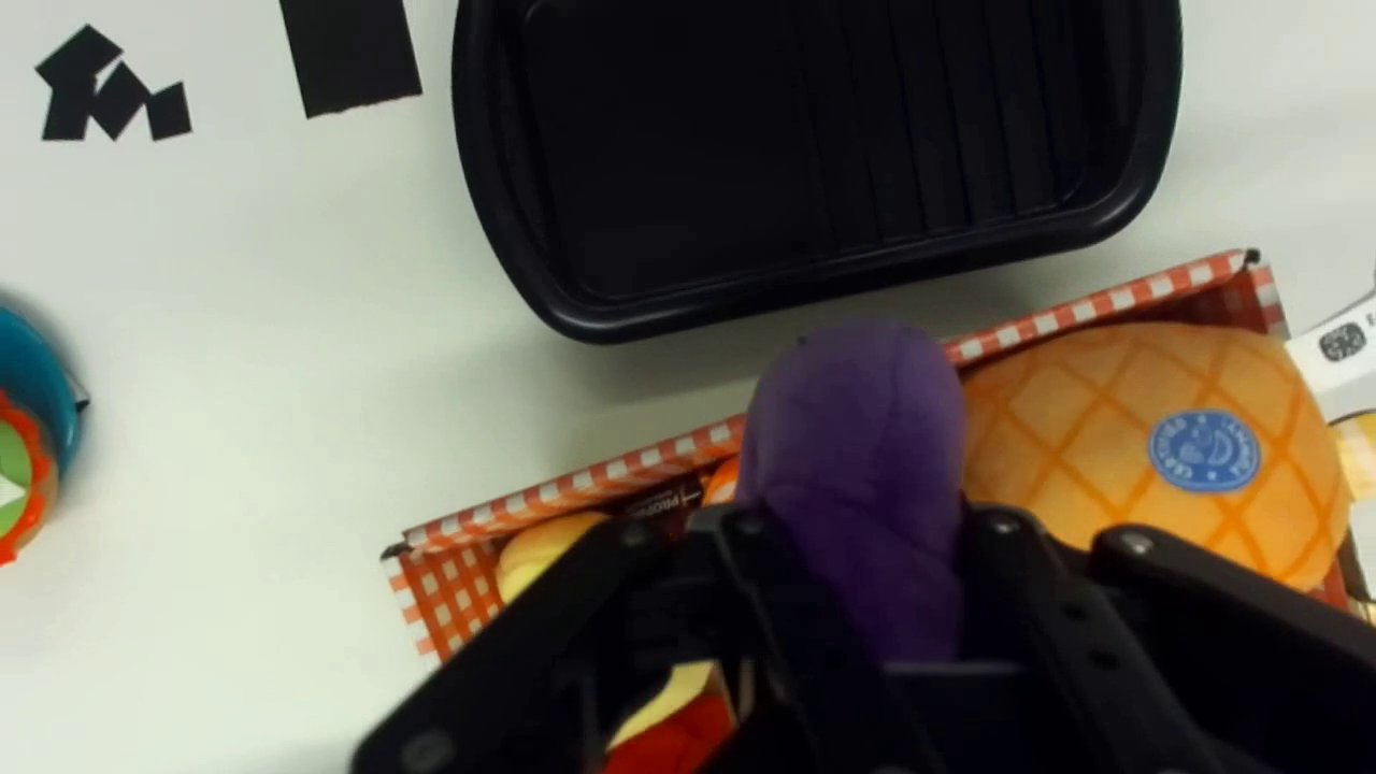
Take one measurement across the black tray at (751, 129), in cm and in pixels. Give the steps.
Real size: about 25.0 cm
Edges: (463, 171), (1162, 171)
Apparent size = 1162 - 463 = 699 px
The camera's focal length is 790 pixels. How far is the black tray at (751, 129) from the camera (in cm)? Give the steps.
Depth = focal length * real size / apparent size = 790 * 25.0 / 699 = 28.3 cm
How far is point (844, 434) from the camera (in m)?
0.14
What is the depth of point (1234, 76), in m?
0.30
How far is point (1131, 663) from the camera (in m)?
0.09
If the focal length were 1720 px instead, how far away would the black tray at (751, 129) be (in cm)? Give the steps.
Depth = focal length * real size / apparent size = 1720 * 25.0 / 699 = 61.5 cm
